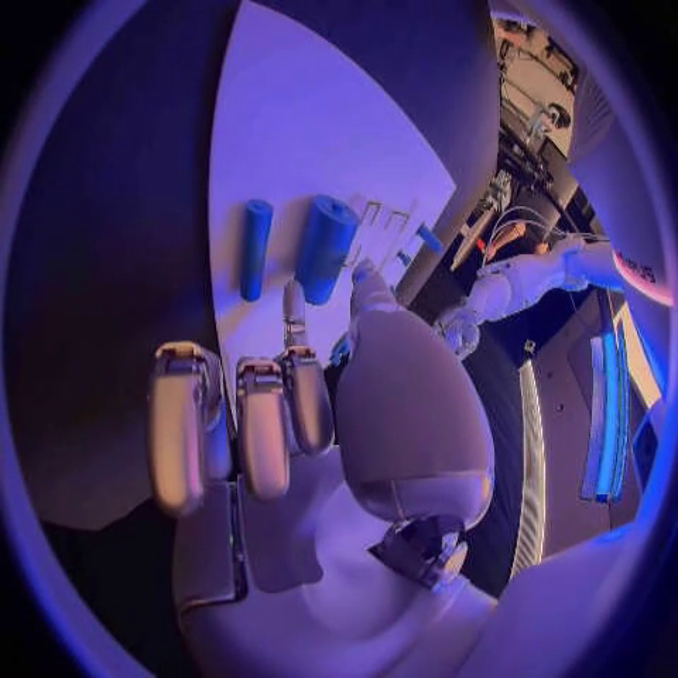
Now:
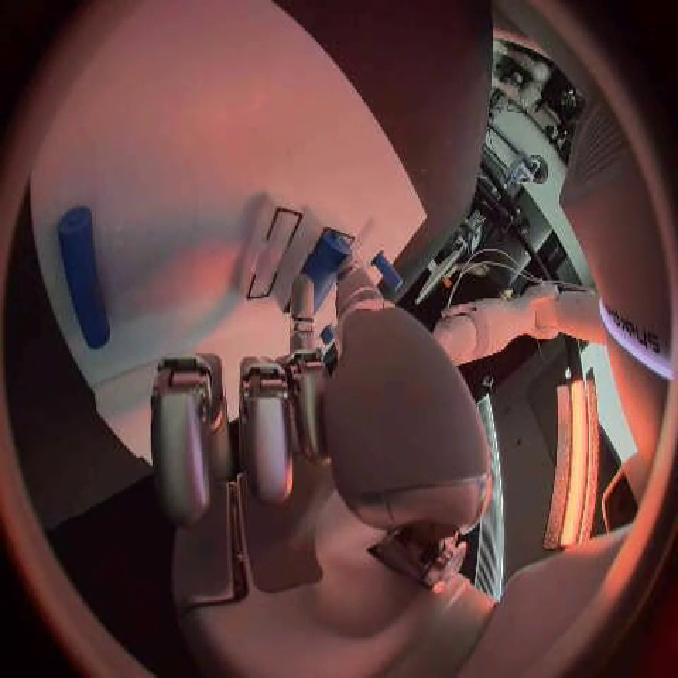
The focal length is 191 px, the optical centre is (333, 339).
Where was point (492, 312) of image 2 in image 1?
[524, 268]
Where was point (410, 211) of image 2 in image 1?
[442, 184]
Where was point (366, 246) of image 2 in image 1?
[411, 220]
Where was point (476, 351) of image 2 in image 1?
[512, 306]
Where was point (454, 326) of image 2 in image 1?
[490, 284]
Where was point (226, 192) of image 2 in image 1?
[333, 191]
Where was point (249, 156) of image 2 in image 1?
[347, 167]
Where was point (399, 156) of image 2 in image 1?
[432, 146]
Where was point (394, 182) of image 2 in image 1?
[430, 166]
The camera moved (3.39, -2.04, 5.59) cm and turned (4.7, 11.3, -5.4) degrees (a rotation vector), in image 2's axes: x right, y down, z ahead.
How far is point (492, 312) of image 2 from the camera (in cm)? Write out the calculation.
In image 1: (524, 268)
Lens distortion: too large to triangulate
Estimated depth: about 36.2 cm
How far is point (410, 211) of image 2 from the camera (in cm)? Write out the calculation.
In image 1: (442, 184)
Lens distortion: too large to triangulate
Estimated depth: about 22.1 cm
